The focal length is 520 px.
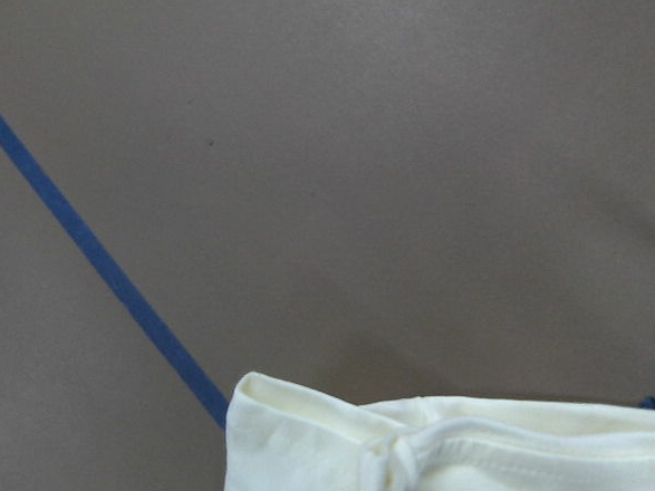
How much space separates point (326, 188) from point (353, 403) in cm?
8.6

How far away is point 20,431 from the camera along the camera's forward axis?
0.246 metres

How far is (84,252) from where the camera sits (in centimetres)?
23.8

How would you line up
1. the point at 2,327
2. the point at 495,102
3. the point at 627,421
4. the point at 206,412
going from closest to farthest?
the point at 627,421 < the point at 495,102 < the point at 206,412 < the point at 2,327

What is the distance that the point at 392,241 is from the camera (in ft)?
0.654

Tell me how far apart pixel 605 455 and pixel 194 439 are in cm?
15.7

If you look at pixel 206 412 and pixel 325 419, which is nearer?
pixel 325 419

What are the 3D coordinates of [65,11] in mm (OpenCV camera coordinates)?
(-124, -111, 244)

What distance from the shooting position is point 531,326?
0.605 ft

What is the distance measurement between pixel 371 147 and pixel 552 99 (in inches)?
2.66

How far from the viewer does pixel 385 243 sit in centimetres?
20.0

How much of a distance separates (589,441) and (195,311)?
157 mm

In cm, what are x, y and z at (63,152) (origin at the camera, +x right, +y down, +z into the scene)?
(-12.4, -4.4, 24.3)

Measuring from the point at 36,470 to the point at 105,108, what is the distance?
0.173 meters

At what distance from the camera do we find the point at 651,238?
175 mm

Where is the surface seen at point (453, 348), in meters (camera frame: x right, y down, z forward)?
(0.047, 0.038, 0.192)

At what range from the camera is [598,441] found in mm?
170

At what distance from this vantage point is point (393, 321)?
7.80 inches

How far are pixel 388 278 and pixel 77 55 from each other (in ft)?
0.587

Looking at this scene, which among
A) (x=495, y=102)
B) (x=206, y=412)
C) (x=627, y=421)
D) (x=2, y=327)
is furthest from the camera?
(x=2, y=327)

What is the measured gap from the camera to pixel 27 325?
24.6 cm

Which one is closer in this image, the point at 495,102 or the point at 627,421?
the point at 627,421

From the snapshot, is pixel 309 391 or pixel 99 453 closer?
pixel 309 391
